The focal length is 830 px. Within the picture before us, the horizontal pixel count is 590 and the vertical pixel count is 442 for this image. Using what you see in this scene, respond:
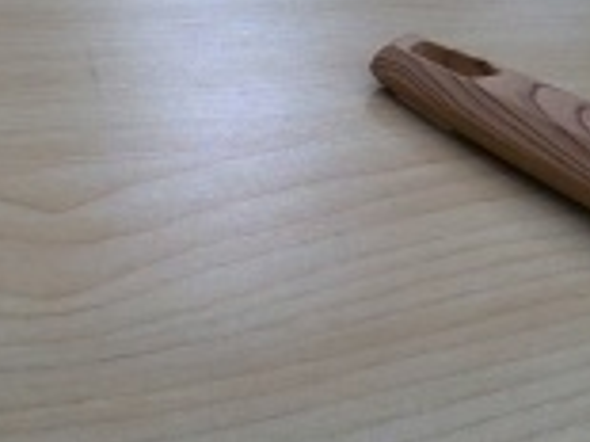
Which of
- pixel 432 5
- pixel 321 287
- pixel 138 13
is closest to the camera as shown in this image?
pixel 321 287

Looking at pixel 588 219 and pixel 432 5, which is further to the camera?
pixel 432 5

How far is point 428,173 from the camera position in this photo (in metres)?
0.194

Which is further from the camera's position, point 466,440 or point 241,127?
point 241,127

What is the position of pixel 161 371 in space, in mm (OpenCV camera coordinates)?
(-24, 27, 143)

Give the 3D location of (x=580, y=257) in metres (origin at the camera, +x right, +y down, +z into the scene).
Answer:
(0.057, 0.008, 0.180)

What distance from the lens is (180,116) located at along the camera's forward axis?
0.655 feet

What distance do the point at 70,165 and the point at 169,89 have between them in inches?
1.48

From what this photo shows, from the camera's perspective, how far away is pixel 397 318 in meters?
0.160

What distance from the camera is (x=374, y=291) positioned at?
164 millimetres

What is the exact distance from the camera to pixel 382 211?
0.599 feet

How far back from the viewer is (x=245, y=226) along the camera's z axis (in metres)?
0.174

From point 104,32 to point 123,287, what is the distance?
3.72 inches

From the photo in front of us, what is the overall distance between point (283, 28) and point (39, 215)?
9.7 centimetres

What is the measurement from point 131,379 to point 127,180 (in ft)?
0.176

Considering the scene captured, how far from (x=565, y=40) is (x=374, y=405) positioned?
0.144 metres

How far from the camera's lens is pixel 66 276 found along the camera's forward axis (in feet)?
0.513

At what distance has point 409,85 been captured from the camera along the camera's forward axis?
0.208 meters

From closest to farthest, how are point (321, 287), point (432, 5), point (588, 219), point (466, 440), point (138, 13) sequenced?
point (466, 440) → point (321, 287) → point (588, 219) → point (138, 13) → point (432, 5)

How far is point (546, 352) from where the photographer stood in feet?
0.520

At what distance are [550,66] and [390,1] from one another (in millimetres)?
49

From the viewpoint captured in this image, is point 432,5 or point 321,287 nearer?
point 321,287

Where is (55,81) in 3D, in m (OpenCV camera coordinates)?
(-0.060, -0.035, 0.204)
